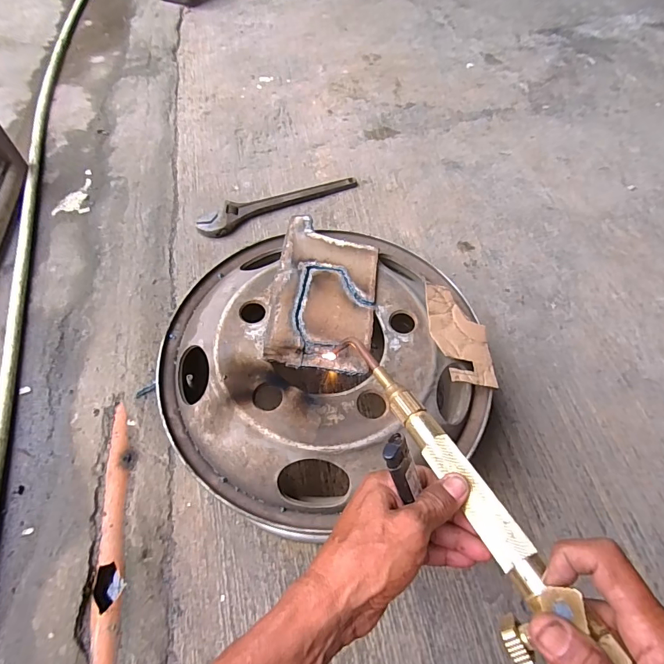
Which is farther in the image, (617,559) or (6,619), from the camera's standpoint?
(6,619)

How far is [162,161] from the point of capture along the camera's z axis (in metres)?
1.015

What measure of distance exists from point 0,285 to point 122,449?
453 mm

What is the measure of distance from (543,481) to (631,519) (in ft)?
0.429

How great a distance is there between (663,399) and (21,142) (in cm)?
153.8

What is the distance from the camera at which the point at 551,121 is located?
3.846ft

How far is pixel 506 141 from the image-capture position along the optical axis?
1106 millimetres

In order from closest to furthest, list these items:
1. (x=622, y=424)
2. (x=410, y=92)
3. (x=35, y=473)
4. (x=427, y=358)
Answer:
(x=427, y=358)
(x=35, y=473)
(x=622, y=424)
(x=410, y=92)

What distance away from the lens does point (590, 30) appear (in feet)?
4.909

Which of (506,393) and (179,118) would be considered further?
(179,118)

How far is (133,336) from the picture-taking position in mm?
732

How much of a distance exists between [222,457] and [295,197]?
673mm

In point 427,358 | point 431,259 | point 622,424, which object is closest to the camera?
point 427,358

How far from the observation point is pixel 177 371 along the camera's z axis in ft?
1.760

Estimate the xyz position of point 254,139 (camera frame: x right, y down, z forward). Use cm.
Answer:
(-20.7, -51.3, 108.2)

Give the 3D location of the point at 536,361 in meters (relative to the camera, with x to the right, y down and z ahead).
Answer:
(0.379, 0.055, 0.750)

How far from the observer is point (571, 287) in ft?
2.775

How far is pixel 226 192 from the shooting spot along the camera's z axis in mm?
965

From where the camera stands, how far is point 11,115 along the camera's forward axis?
111.9 centimetres

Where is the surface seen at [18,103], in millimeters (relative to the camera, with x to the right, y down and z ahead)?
(-893, -652, 1157)

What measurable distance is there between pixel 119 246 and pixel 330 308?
0.559 m

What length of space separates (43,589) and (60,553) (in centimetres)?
4.3

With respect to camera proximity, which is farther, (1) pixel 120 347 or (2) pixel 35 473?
(1) pixel 120 347
